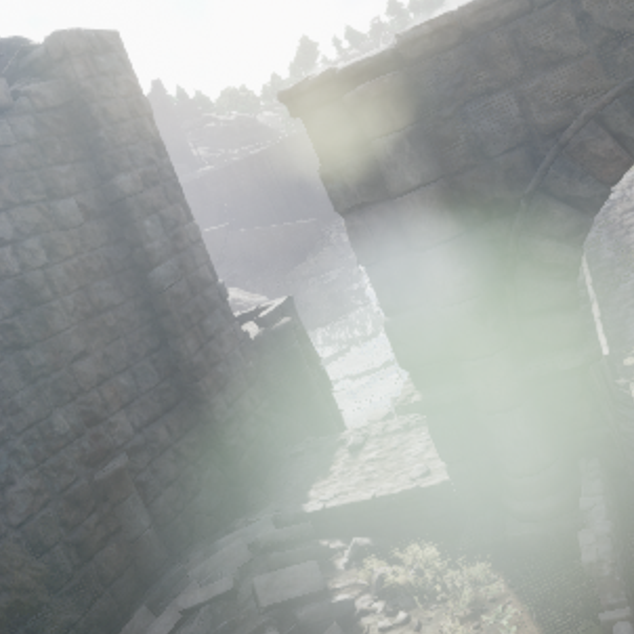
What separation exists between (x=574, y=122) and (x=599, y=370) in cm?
370

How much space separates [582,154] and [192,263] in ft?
20.7

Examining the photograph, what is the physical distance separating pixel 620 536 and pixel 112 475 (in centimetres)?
580

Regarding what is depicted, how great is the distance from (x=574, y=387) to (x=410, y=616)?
2832mm

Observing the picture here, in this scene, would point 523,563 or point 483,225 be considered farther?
point 523,563

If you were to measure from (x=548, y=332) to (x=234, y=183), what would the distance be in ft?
159

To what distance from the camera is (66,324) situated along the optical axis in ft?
29.2

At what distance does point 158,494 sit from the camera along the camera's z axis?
31.7 feet

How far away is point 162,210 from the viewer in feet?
33.9

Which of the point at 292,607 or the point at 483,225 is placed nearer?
the point at 483,225

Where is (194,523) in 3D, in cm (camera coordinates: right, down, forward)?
(-165, 271, 1009)

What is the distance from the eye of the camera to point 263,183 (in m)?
51.7

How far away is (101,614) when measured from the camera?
857 centimetres

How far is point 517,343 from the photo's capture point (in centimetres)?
721

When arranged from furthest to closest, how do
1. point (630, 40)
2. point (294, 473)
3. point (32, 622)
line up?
1. point (294, 473)
2. point (32, 622)
3. point (630, 40)

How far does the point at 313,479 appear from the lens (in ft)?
33.9

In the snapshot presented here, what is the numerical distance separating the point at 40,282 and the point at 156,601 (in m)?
4.01

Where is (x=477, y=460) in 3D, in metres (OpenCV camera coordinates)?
(1.85, 1.56, 7.98)

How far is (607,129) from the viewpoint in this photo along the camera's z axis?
6244 millimetres

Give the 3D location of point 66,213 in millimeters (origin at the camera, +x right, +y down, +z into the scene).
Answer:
(-3339, -1460, 9126)

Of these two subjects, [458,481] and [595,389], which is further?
[458,481]

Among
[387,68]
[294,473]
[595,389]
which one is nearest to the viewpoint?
[387,68]

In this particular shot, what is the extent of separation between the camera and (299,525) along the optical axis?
29.6 ft
